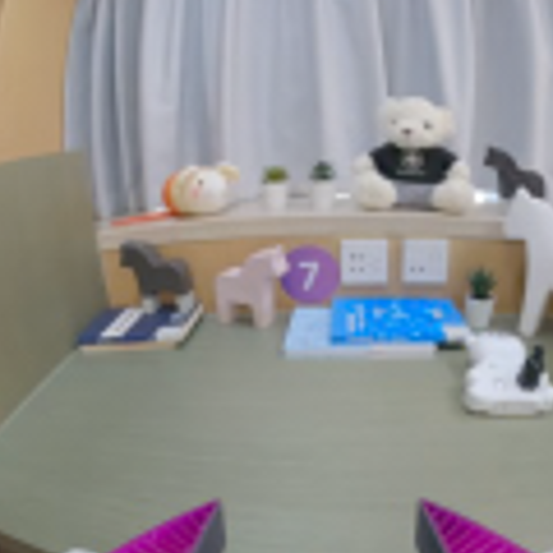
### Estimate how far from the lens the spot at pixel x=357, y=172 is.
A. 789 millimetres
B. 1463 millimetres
A. 789 millimetres

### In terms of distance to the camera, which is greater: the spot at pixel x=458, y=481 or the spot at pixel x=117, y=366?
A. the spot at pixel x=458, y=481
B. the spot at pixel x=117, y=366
B. the spot at pixel x=117, y=366

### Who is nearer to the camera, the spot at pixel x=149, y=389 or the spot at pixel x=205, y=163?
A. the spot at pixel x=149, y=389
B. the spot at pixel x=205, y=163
A. the spot at pixel x=149, y=389

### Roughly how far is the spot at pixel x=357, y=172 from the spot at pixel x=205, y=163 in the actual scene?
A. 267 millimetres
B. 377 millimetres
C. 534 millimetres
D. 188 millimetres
C. 534 millimetres

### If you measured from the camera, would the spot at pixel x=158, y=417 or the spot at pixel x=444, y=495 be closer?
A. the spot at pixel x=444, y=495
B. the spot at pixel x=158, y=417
A. the spot at pixel x=444, y=495

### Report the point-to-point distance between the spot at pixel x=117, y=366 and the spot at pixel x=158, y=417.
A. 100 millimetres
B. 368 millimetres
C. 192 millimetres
C. 192 millimetres

